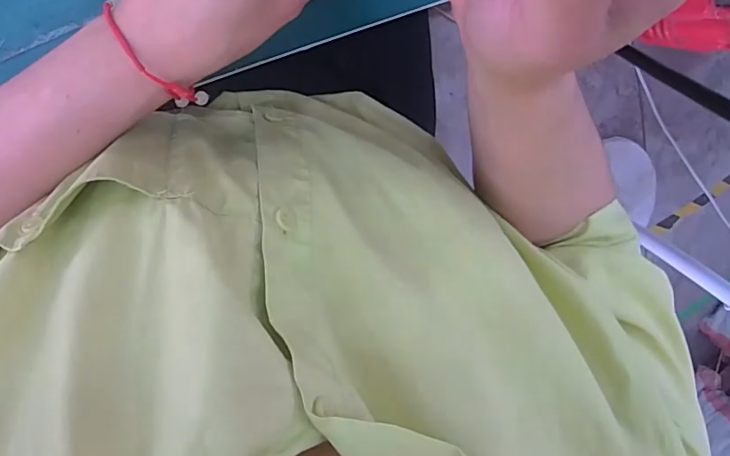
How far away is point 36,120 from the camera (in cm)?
18.7

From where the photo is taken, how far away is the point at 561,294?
0.250 metres

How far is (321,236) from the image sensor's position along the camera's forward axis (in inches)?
8.71

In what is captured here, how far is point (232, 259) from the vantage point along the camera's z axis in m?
0.200

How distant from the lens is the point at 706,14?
90.3 cm

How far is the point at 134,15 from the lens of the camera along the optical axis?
18.4 centimetres

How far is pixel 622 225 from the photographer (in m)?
0.290

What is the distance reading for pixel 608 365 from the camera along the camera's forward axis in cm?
22.4

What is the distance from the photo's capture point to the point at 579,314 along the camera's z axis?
24.1cm
